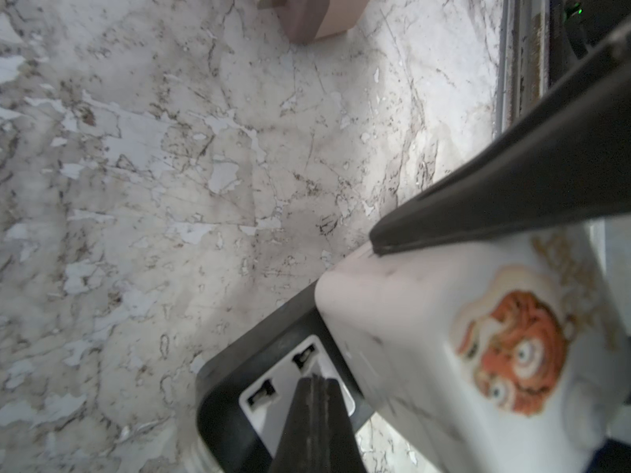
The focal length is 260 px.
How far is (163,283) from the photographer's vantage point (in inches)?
3.74

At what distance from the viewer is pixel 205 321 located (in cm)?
10.0

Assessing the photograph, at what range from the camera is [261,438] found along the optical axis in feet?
0.268

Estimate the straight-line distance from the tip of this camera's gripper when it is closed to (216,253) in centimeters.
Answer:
6.0

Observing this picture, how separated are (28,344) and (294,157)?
4.27 inches

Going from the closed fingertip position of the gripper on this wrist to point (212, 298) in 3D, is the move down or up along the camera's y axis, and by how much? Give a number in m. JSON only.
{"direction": "up", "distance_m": 0.029}

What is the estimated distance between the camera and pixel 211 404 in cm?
7.9

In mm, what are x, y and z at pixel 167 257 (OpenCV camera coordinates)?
(-54, 7, 96)

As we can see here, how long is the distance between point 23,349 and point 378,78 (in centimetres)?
17.9

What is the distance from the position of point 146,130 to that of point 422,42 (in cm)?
16.1

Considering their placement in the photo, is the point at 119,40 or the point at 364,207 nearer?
the point at 119,40

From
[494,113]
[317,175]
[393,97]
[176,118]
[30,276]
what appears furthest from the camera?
[494,113]

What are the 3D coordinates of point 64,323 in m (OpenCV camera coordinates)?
(-0.079, 0.026, 0.083)

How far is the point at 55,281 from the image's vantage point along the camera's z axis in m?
0.083

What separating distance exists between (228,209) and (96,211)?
0.141 feet

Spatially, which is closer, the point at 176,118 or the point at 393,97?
the point at 176,118

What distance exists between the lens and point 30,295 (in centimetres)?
8.0

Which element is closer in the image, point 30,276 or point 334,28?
point 30,276

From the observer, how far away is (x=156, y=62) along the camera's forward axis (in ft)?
0.328

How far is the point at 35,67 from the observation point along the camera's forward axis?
8.5cm

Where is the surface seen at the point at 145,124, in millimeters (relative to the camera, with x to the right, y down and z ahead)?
(-62, -38, 97)

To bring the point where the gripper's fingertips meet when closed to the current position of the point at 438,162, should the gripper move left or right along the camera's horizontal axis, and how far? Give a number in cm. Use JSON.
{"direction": "right", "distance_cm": 7.4}

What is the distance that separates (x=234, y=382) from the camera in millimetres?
82

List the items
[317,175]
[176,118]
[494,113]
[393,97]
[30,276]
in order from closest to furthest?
1. [30,276]
2. [176,118]
3. [317,175]
4. [393,97]
5. [494,113]

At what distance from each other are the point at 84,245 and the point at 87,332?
0.027 m

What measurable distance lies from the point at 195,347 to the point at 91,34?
10.9 cm

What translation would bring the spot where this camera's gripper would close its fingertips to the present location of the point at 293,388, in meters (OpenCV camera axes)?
(-0.006, -0.005, -0.008)
